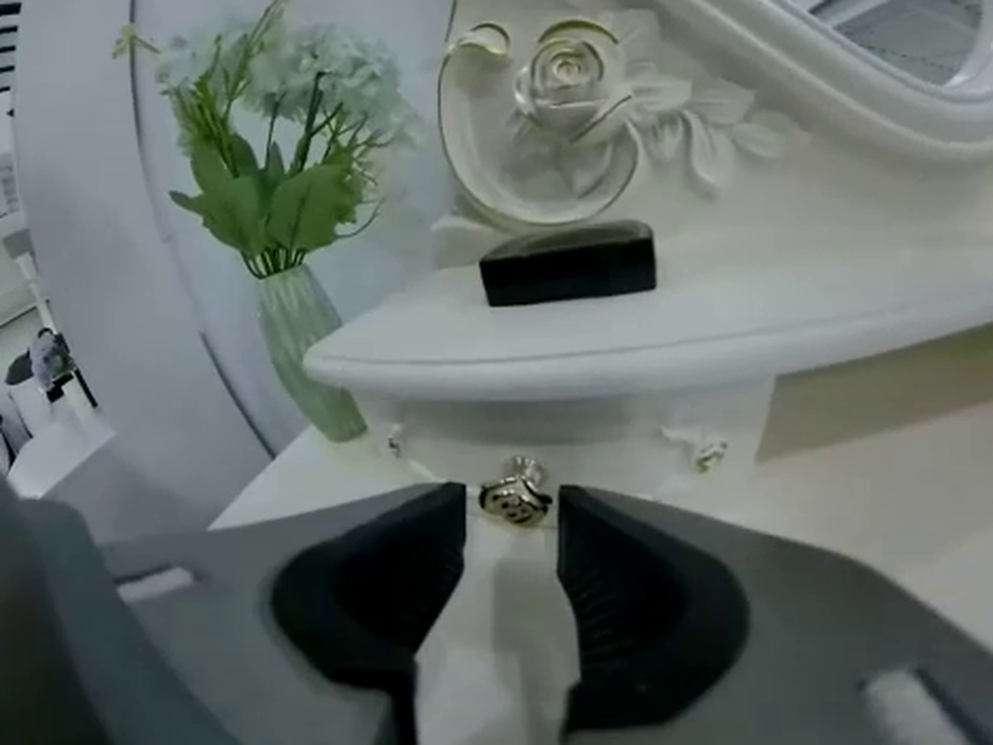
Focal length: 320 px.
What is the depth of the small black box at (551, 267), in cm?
12.4
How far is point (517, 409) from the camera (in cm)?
10.3
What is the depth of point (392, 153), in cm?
19.5
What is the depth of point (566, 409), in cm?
10.0
